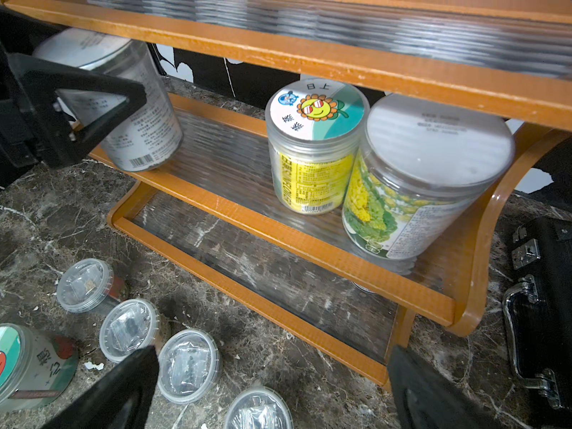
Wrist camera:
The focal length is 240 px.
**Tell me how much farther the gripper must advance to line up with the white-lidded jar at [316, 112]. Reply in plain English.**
To be level with the white-lidded jar at [316, 112], the gripper must still advance 5.7 in.

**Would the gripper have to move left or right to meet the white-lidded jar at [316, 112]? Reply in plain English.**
Relative to the gripper, the white-lidded jar at [316, 112] is on the right.

